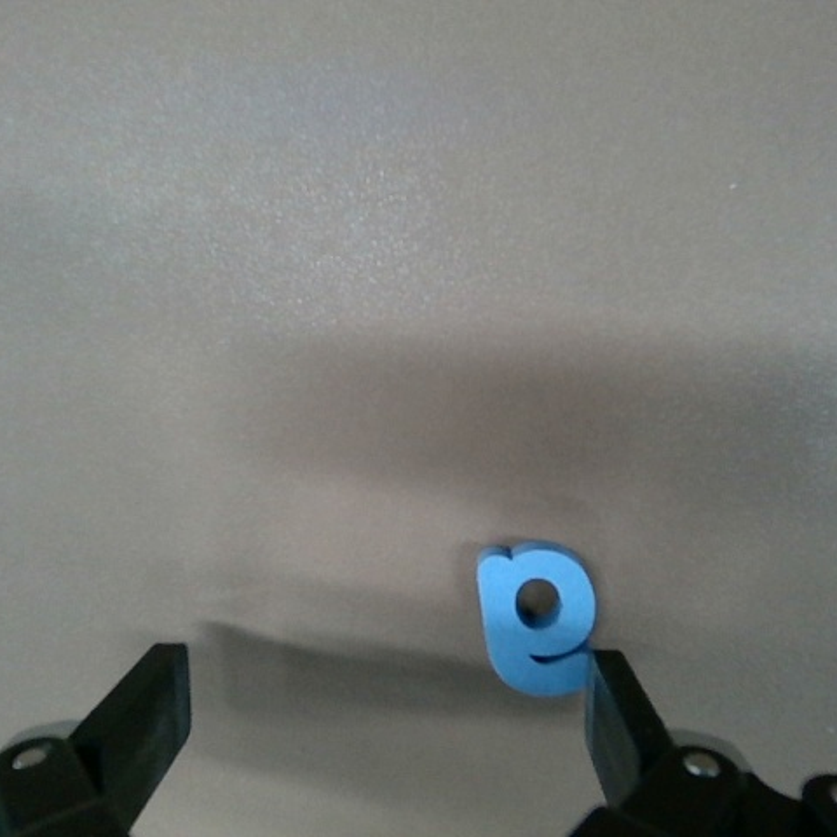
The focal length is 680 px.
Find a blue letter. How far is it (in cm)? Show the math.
Pixel: (536, 653)
Edges: (483, 619), (593, 619)
Apparent span = 593 − 483 = 110 px
True span ≈ 2.3 cm
Depth = focal length × true span / apparent span = 680 × 2.3 / 110 = 14.2 cm
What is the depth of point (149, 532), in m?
0.156
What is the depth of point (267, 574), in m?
0.155
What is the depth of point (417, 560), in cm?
15.1
